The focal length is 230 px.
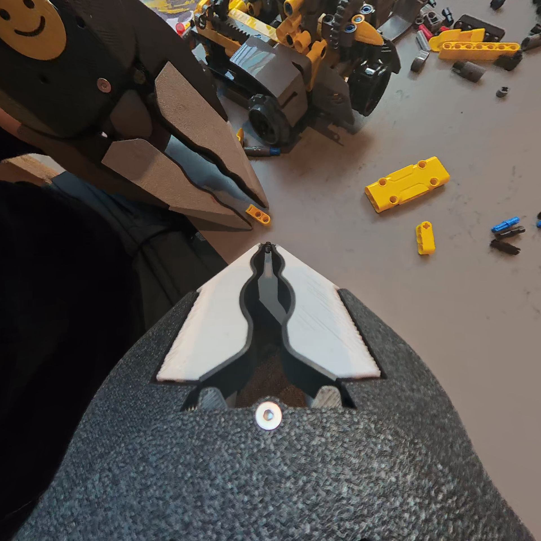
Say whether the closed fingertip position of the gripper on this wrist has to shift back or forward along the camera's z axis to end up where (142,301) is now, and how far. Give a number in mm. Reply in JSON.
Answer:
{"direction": "forward", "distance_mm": 135}

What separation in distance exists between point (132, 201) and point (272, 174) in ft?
0.826

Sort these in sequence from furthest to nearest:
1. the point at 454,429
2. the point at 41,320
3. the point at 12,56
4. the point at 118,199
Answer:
1. the point at 118,199
2. the point at 41,320
3. the point at 12,56
4. the point at 454,429

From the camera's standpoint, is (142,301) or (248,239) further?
(142,301)

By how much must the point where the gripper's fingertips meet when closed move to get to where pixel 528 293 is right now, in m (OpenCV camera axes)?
(0.176, 0.030, 0.002)

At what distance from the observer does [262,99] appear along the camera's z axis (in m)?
0.166

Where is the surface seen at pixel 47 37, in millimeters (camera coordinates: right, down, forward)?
(-99, -103, 101)

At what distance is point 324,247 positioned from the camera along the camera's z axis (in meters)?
0.180

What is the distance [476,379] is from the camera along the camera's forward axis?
0.149 m

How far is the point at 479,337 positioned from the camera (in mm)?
154

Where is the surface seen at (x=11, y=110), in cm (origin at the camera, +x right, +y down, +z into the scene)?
(-11.8, -7.3, 10.4)

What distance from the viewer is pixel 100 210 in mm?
320

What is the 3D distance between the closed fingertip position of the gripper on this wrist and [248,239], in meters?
0.043

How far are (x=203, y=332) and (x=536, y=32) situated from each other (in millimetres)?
343

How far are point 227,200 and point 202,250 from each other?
0.149 m

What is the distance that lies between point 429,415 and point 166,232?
344 mm

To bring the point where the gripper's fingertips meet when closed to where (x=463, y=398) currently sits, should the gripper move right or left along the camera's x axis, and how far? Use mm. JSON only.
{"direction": "right", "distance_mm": 127}

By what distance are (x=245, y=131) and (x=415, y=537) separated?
0.248 metres

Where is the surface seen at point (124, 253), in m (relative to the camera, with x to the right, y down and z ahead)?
(-0.192, -0.022, 0.299)

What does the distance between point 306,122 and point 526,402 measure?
0.258 metres

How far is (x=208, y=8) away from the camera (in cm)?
15.6

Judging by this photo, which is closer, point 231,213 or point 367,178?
point 231,213

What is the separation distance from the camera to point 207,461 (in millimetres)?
45

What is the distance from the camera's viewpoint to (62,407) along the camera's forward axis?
0.215 metres

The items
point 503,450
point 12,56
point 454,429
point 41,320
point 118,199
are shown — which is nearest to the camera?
point 454,429

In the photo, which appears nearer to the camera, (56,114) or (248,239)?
(56,114)

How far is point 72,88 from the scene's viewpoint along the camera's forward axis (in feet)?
0.359
